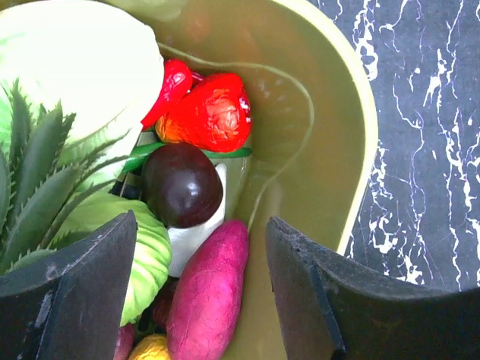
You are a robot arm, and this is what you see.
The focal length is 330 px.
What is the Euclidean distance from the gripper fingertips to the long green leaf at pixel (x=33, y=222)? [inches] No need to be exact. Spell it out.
Three inches.

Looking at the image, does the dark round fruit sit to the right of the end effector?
No.

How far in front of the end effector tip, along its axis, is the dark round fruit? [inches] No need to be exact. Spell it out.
Three inches.

